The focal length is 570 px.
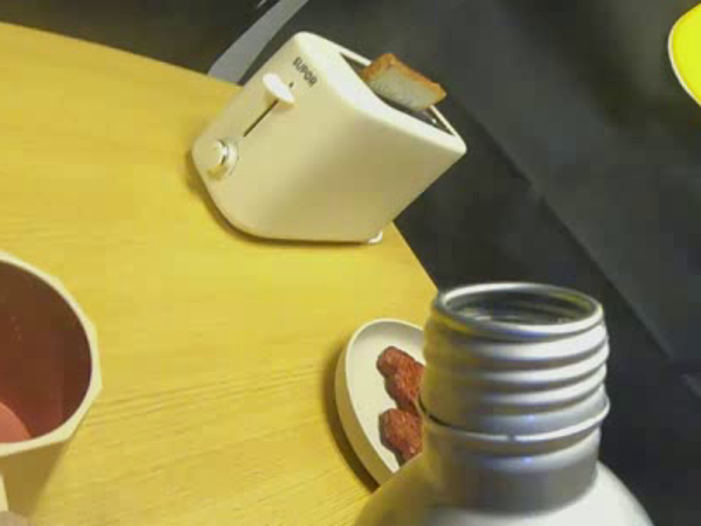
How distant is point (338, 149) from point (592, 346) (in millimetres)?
365

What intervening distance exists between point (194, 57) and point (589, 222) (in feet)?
2.734

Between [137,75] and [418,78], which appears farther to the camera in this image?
[137,75]

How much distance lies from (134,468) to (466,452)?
0.225m

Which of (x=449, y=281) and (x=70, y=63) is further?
(x=449, y=281)

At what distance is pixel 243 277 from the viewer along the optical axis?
0.425 m

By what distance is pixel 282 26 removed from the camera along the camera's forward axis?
1.053 m

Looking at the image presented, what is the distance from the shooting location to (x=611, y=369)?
2.072 feet

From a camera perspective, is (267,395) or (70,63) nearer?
(267,395)

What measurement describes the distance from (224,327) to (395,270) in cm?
27.1

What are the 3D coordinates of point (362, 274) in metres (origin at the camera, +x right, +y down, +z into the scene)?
(0.011, 0.012, 0.548)

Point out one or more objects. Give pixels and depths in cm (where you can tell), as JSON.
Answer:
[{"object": "small plate", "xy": [369, 395]}, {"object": "cream toaster", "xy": [321, 147], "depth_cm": 41.7}]

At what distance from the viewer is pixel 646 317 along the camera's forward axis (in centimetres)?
61.4

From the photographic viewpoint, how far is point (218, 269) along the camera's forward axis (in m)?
0.417

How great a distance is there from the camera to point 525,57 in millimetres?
722

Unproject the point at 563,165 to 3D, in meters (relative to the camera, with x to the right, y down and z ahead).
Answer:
(0.264, -0.150, 0.682)

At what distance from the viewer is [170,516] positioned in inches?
9.24

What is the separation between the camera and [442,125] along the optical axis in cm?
54.1
